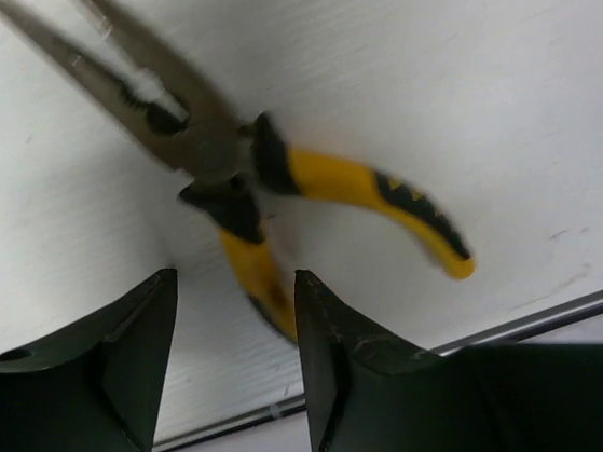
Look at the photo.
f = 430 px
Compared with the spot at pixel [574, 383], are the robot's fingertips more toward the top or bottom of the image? top
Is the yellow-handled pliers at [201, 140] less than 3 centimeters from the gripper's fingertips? no
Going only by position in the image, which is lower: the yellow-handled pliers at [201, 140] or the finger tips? the finger tips
